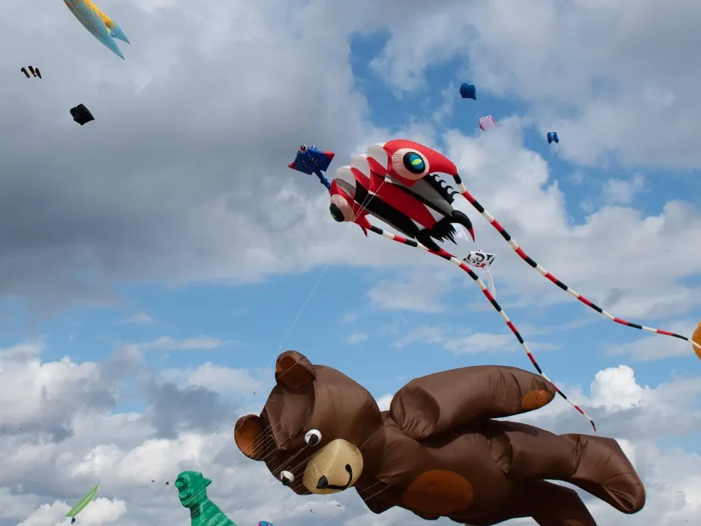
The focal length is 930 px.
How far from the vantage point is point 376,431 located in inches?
627

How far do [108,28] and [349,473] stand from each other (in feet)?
30.7

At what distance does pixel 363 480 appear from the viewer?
633 inches

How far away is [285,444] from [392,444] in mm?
1765

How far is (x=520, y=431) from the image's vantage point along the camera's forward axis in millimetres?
17106

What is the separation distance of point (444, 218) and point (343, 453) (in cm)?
430

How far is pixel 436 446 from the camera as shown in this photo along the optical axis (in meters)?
16.2

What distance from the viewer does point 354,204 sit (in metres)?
16.4

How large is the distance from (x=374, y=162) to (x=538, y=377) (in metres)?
4.59

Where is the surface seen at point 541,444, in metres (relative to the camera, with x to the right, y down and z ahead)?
(3.11, 3.04, 17.08)

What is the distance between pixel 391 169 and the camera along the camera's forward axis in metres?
15.9

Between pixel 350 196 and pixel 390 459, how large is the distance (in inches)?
173

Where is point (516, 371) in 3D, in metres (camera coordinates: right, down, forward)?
(2.71, 1.80, 16.91)

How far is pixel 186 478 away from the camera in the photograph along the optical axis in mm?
20767

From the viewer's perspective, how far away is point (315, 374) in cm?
1600

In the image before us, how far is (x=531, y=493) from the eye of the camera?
17.7m

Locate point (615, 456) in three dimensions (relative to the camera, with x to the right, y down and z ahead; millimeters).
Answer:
(4463, 3299, 17716)
